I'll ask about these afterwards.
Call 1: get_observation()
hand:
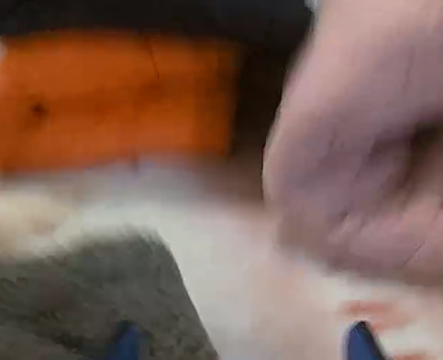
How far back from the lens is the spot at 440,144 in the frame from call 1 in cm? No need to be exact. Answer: 18 centimeters
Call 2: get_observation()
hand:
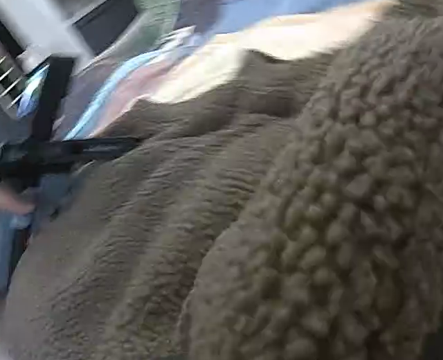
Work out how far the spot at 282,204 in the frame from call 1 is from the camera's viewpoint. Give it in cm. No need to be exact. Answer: 20 centimeters
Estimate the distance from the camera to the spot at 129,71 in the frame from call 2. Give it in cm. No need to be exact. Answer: 106 centimeters
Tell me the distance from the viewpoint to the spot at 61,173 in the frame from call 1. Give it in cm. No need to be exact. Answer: 27 centimeters
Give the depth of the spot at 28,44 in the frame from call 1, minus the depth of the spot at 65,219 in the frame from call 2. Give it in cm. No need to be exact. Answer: -7 centimeters
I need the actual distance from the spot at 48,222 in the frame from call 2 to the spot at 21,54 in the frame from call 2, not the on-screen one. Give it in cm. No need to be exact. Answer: 357 centimeters
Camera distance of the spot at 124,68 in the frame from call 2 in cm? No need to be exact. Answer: 110 centimeters
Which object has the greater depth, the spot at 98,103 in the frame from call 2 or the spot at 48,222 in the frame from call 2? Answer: the spot at 98,103 in the frame from call 2
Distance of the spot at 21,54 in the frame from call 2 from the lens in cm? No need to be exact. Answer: 333 centimeters
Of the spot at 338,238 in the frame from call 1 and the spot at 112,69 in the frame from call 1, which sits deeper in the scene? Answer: the spot at 112,69 in the frame from call 1
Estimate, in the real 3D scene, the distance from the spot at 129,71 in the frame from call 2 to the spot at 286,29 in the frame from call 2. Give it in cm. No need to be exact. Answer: 43 centimeters
